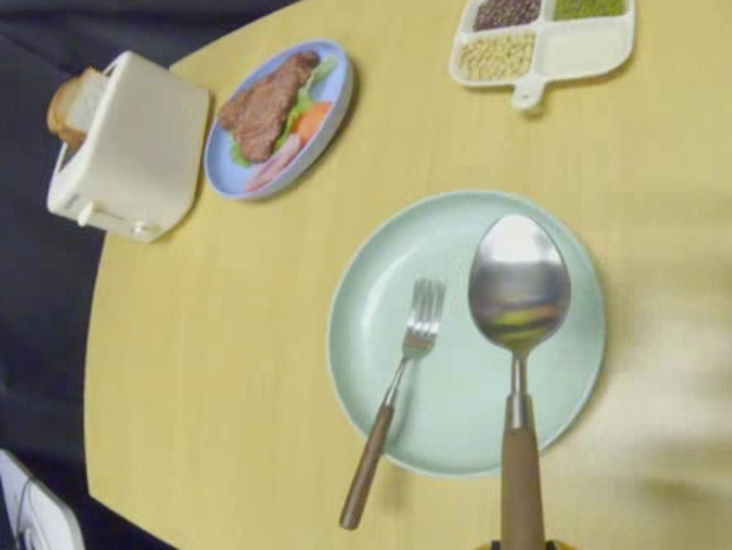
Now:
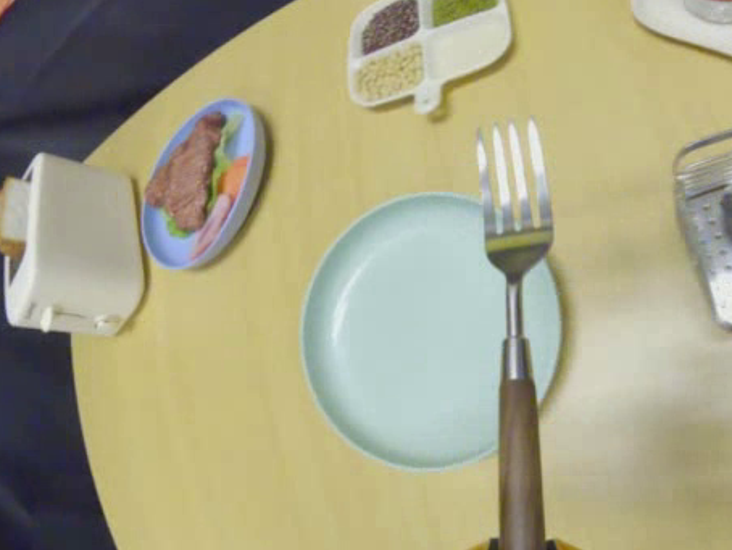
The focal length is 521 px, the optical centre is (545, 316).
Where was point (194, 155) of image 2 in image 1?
[277, 88]
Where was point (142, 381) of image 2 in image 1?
[161, 302]
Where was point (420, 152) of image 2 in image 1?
[504, 146]
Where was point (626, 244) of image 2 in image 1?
[689, 294]
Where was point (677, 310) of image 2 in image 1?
[718, 377]
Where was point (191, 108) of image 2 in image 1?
[287, 41]
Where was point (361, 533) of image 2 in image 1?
[333, 509]
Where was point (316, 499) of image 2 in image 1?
[298, 465]
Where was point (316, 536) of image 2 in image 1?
[287, 500]
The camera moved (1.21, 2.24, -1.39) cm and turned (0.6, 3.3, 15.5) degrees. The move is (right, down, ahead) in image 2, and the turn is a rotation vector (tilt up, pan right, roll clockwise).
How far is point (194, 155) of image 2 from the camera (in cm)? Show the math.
Match in image 1: (277, 88)
Lens distortion: too large to triangulate
Depth by eye ≈ 43.4 cm
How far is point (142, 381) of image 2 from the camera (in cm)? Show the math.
Match in image 1: (161, 302)
Lens distortion: too large to triangulate
Depth by eye ≈ 47.1 cm
